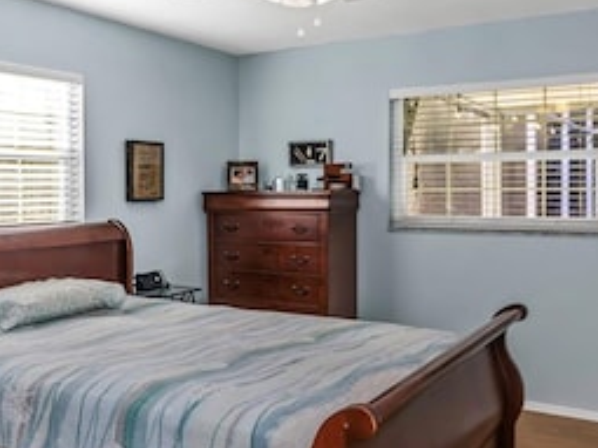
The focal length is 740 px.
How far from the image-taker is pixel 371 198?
17.4ft

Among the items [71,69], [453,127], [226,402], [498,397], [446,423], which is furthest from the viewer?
[453,127]

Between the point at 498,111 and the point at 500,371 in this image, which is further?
the point at 498,111

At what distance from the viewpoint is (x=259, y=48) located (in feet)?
18.0

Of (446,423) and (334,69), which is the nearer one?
(446,423)

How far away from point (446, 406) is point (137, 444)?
1.12 m

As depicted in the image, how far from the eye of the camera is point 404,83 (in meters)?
5.14

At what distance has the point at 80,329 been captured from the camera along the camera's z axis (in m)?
3.20

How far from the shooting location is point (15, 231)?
376cm

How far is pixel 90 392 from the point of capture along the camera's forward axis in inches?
91.1

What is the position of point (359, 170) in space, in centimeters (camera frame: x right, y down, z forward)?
(42, -39, 534)

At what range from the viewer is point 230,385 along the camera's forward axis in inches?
91.4

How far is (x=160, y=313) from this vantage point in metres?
3.67

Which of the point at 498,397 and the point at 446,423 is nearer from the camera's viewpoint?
the point at 446,423

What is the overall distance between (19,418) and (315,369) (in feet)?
3.35

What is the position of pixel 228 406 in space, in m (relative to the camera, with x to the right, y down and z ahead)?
(-0.21, 0.53, 2.13)

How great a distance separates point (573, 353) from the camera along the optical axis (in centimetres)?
467

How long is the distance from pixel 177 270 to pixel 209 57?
1.62 metres

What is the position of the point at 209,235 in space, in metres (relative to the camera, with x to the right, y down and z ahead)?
(-0.67, 0.09, 5.38)

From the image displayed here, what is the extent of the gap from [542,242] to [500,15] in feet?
4.70

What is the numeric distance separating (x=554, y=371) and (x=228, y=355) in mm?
2737

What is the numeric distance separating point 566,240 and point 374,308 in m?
1.37

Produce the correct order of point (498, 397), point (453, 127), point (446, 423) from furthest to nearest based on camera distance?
point (453, 127) → point (498, 397) → point (446, 423)
